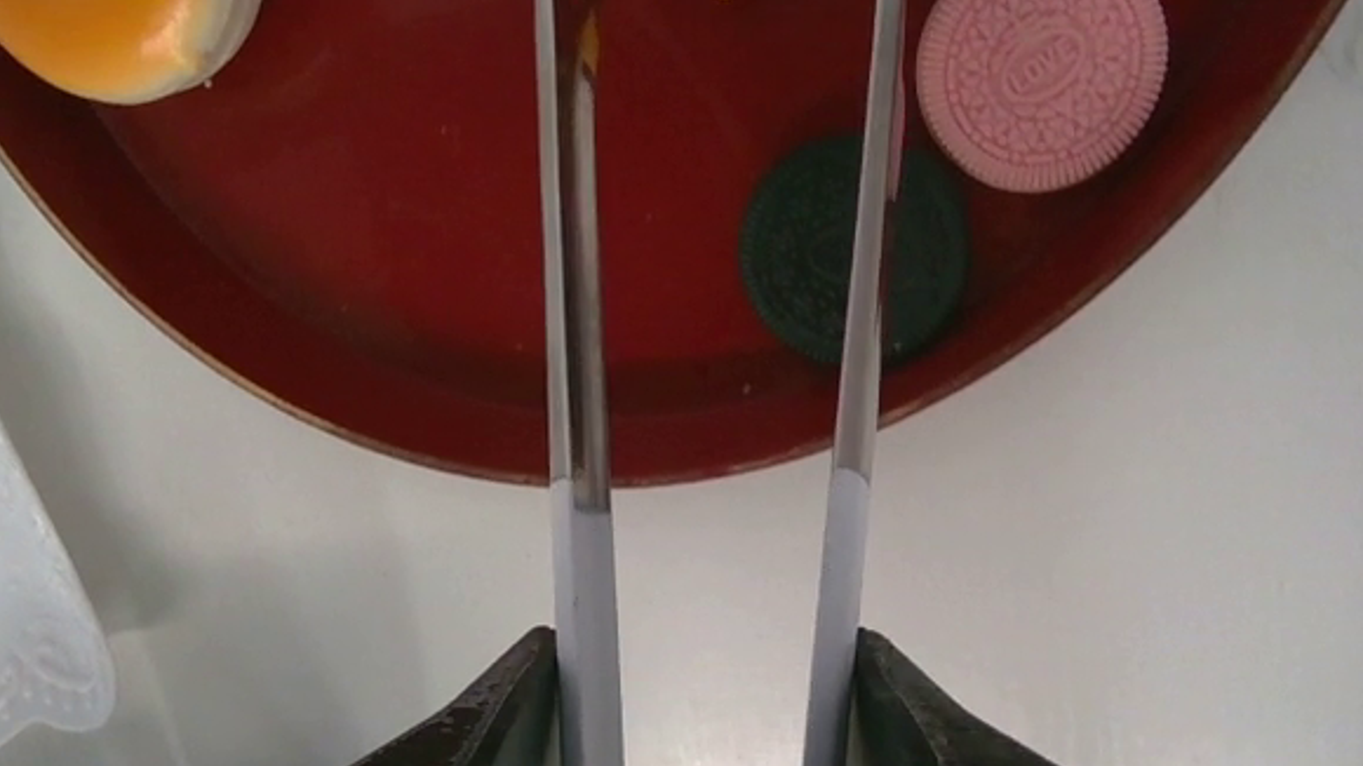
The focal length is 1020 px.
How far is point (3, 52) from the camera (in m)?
0.222
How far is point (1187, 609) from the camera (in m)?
0.223
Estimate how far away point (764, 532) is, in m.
0.238
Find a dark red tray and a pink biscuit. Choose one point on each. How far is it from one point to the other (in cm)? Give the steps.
Dark red tray: pixel (297, 207), depth ≈ 23.3 cm
Pink biscuit: pixel (1044, 36), depth ≈ 18.5 cm
Gap across the image ≈ 15.8 cm
Depth gap = 23.3 − 18.5 = 4.8 cm
Straight-line distance = √(gap across the image² + depth gap²) = √(15.8² + 4.8²) = 16.5 cm
